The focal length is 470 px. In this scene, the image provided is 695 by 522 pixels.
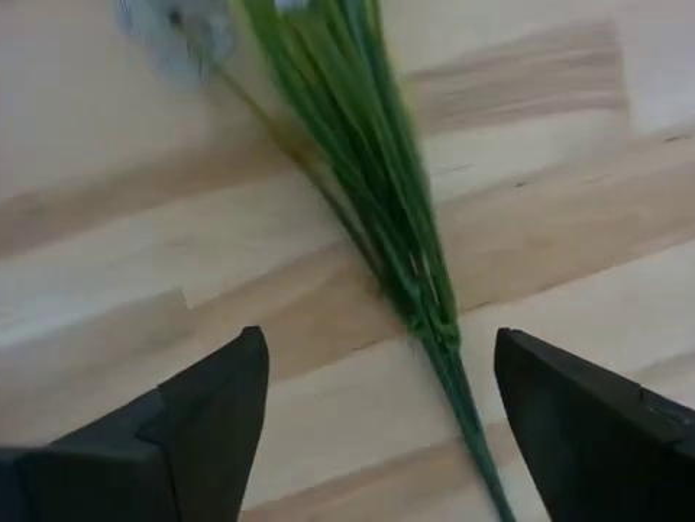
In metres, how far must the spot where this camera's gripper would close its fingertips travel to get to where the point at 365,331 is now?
0.057

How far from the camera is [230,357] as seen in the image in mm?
87

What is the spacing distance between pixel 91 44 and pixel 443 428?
17.4cm

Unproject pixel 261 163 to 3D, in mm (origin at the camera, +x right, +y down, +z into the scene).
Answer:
(-28, -31, 150)

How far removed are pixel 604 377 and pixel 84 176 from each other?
0.147m

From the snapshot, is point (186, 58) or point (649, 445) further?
point (186, 58)

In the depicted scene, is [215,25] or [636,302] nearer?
[215,25]

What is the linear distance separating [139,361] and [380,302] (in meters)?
0.084

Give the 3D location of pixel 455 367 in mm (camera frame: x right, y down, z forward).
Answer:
(38, 38, 167)

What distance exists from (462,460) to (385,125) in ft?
0.423

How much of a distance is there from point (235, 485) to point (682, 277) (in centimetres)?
18.2

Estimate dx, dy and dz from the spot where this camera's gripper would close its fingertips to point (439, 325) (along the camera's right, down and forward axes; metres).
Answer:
(0.023, 0.002, 0.051)

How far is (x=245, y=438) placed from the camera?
3.44 inches

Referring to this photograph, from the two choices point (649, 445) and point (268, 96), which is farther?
point (268, 96)

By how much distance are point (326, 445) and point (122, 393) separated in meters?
0.074

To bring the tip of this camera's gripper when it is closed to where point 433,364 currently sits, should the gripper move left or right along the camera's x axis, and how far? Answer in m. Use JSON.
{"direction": "right", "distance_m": 0.022}

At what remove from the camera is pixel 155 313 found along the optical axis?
0.506ft

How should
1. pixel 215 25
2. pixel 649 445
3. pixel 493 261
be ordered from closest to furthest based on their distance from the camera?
pixel 649 445
pixel 215 25
pixel 493 261

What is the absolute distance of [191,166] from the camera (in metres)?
0.147

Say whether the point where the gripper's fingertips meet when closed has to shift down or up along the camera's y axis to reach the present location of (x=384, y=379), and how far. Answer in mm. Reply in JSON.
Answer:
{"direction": "down", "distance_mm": 23}

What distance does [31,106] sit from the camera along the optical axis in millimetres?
137

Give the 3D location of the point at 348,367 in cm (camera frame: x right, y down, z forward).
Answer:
(0.0, 3.8, 16.8)

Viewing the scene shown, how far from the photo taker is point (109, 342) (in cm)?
15.4

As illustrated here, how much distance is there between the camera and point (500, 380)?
105mm

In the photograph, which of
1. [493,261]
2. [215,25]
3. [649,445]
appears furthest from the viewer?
[493,261]

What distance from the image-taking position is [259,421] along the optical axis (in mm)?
97

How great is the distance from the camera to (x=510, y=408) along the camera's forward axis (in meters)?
0.099
